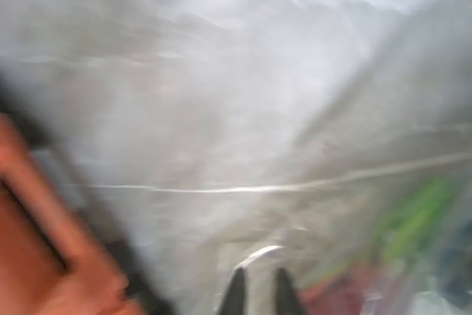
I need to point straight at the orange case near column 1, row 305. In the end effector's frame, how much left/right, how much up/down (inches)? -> Go 6.6 inches to the left and 3.0 inches down.
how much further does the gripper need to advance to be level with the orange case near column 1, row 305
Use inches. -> 1.6 inches.
